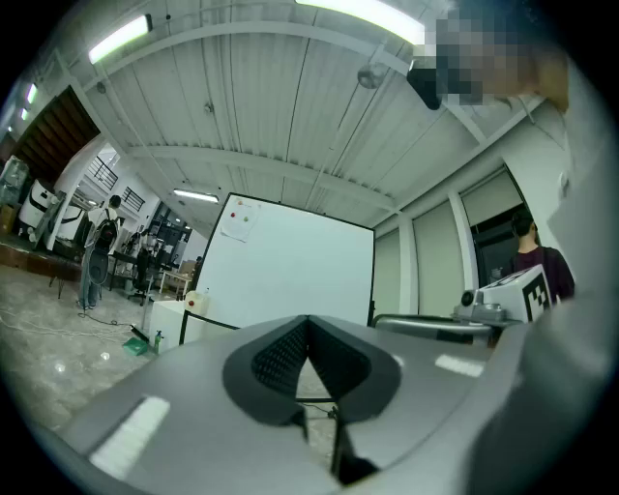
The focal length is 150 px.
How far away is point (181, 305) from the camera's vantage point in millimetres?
1463

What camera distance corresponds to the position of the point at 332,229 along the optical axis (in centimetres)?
100.7

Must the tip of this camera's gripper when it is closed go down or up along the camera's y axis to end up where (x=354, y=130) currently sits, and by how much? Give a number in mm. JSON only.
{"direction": "up", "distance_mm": 1321}

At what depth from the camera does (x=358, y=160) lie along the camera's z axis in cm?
167.6

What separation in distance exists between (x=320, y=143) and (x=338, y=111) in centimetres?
45.4

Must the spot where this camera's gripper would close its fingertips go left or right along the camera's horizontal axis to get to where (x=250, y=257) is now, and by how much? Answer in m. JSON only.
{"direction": "left", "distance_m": 0.359}

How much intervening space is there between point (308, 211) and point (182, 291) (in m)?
5.56

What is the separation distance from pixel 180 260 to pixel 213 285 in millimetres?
5678

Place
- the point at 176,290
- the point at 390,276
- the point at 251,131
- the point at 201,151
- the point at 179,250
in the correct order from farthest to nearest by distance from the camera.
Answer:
the point at 179,250 → the point at 176,290 → the point at 390,276 → the point at 201,151 → the point at 251,131

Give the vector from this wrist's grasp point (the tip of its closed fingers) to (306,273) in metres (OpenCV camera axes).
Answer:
(-0.026, 0.112, 0.771)

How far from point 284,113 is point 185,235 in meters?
5.72

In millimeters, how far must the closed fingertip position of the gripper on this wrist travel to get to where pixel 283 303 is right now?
761

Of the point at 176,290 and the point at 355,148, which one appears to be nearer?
the point at 355,148

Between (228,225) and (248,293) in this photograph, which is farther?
(228,225)

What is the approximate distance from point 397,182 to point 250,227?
2085 mm

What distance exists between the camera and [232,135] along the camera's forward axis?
1530mm

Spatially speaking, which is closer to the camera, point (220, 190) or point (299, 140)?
point (299, 140)

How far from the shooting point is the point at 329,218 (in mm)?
1029

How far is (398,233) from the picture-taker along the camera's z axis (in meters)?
2.41

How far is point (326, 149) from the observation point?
1620 mm

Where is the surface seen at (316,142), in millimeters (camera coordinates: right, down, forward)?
(93, -1259, 1550)

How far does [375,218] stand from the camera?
2677 millimetres

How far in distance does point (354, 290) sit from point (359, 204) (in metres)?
2.00

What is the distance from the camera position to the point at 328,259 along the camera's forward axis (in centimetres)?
93.5

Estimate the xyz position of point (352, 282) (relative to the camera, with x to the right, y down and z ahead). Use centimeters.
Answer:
(28.6, 24.2, 92.2)

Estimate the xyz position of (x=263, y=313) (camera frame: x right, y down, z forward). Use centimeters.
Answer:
(-25.8, 38.4, 76.3)

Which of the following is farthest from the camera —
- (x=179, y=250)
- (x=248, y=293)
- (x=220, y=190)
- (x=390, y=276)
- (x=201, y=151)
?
(x=179, y=250)
